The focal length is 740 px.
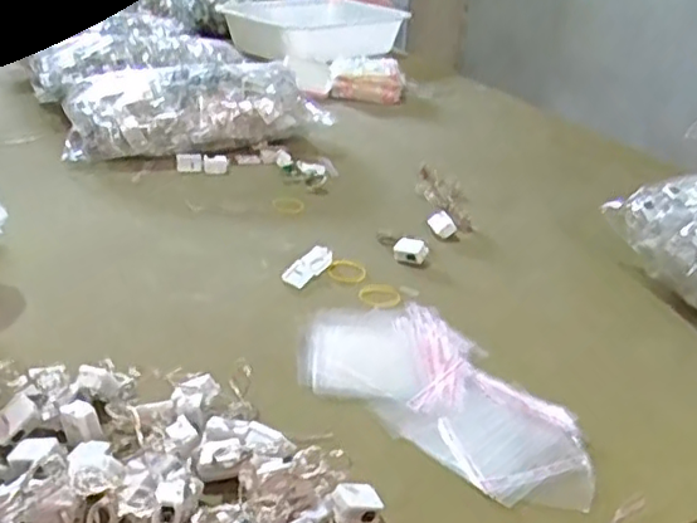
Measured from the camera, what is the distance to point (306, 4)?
158.0cm

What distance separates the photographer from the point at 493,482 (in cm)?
43.1

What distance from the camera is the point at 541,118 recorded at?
1.100m

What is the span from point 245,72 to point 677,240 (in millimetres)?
530

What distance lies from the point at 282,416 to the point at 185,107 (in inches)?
19.25

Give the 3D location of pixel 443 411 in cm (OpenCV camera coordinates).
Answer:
(6.3, 9.9, 48.8)

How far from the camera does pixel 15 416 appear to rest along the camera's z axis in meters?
0.439

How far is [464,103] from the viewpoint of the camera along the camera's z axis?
1.157m

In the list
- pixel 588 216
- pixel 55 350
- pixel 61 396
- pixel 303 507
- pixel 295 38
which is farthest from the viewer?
pixel 295 38

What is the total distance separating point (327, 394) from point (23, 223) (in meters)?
0.392

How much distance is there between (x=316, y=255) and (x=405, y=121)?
48.0 centimetres

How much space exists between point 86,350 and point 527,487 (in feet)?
1.010

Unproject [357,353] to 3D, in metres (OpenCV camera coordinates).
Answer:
(0.007, 0.067, 0.536)

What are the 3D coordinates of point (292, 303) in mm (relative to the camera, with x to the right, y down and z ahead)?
(-45, 34, 594)

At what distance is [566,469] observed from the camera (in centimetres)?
43.7

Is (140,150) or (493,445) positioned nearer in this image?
(493,445)

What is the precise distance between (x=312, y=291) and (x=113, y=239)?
19.9 centimetres

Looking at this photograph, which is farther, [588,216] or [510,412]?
[588,216]

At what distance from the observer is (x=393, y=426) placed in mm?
472

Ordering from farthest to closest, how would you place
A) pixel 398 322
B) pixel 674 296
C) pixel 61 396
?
pixel 674 296, pixel 398 322, pixel 61 396

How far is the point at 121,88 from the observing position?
85.4cm

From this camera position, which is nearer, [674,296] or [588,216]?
[674,296]

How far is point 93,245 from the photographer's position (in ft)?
2.183
